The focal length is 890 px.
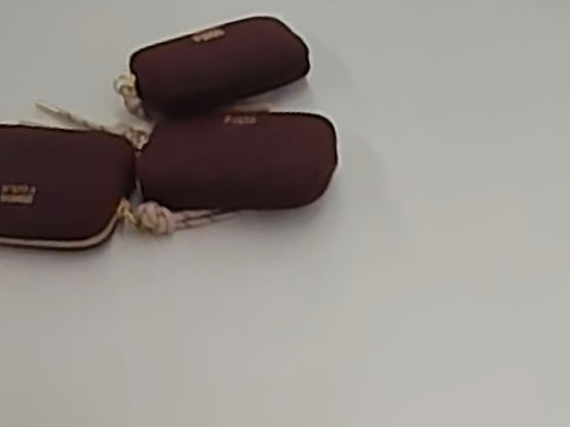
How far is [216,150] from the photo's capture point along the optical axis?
1.813 ft

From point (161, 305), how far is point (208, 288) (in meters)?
0.028

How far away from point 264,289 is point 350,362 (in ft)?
0.217

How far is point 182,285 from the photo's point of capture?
0.519 m

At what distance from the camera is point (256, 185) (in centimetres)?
53.5

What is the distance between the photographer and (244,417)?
46.4 cm

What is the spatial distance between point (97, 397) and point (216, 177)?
14.2 cm

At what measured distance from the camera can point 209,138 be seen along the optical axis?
56.1 centimetres

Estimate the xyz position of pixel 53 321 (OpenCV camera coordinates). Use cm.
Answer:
(-13.2, 6.1, 51.7)

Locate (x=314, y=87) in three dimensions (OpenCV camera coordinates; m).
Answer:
(0.020, -0.086, 0.602)

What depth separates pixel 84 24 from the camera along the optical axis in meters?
0.857

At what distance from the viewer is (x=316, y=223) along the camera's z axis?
1.719 feet

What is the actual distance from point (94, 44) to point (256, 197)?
1.365 ft

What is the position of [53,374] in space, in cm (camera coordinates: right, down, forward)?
(-12.7, 8.8, 49.9)

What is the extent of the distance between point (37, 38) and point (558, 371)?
618mm

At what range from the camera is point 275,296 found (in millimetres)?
506

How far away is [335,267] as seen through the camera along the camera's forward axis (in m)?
0.508
